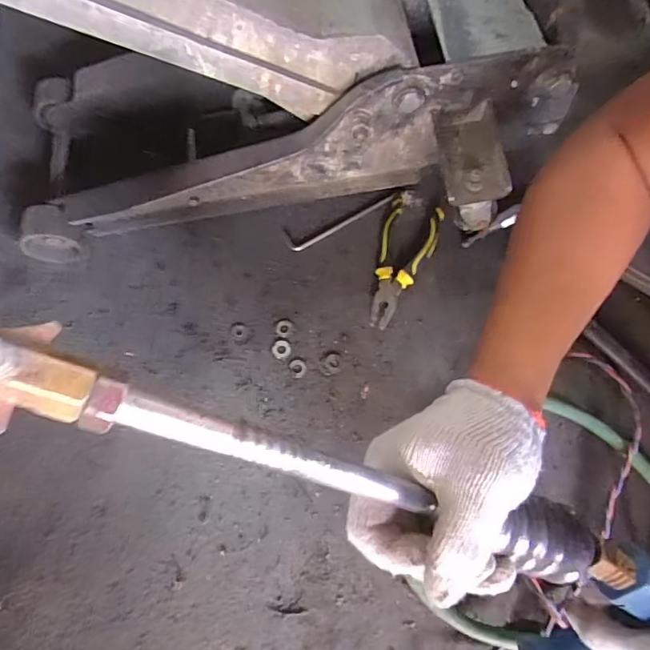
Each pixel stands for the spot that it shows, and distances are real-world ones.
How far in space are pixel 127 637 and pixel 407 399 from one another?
412 millimetres

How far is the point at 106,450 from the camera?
591 mm

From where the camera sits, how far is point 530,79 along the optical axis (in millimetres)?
561

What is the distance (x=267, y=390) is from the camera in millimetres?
609

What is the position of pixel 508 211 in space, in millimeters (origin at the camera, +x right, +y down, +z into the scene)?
(249, -154, 647)

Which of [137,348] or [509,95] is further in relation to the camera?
[137,348]

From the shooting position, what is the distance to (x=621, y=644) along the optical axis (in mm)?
345

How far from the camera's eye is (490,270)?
2.090 ft

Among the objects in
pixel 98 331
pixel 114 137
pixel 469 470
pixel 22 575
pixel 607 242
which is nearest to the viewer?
pixel 469 470

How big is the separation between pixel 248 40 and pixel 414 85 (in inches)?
7.42

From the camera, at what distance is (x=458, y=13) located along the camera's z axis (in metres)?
0.562

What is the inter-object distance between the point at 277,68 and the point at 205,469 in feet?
1.549

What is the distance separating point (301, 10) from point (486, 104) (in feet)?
0.805

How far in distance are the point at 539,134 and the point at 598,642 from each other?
57.8 centimetres

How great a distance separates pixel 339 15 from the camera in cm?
51.7

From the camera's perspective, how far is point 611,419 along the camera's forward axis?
559 millimetres

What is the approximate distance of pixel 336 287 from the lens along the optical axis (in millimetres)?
658

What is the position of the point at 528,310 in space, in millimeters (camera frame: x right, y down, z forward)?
(140, -10, 327)

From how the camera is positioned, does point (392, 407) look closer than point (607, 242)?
No

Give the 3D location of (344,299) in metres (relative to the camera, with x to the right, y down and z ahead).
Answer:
(0.027, -0.034, 0.649)

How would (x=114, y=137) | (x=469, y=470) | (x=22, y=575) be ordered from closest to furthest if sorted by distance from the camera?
(x=469, y=470)
(x=22, y=575)
(x=114, y=137)

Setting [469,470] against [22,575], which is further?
[22,575]

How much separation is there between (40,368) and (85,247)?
23.12 inches
